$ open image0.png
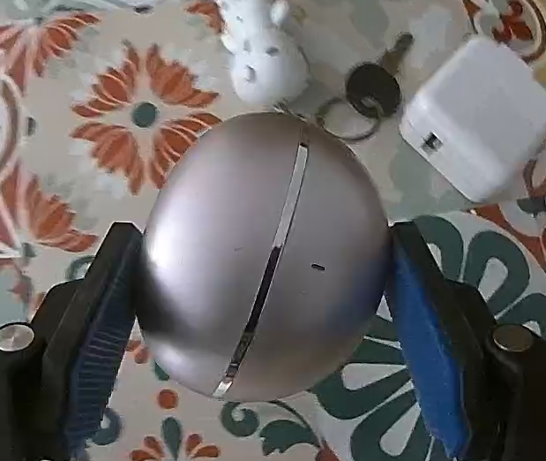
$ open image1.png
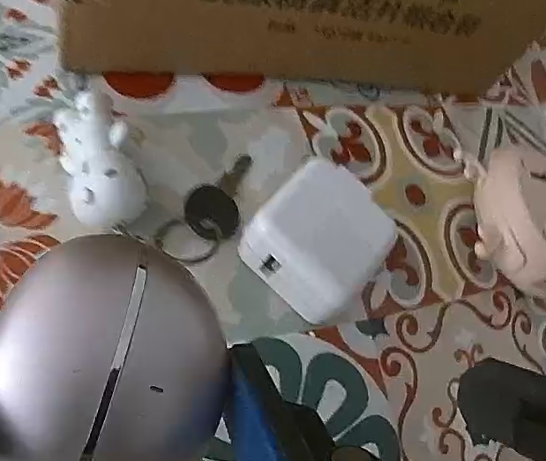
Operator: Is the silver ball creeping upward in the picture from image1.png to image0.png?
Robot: yes
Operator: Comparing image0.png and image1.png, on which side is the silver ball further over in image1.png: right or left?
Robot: left
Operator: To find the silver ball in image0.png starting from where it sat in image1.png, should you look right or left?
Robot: right
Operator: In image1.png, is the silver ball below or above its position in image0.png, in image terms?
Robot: below
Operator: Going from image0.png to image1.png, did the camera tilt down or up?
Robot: up
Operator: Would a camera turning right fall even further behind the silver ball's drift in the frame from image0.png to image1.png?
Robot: yes
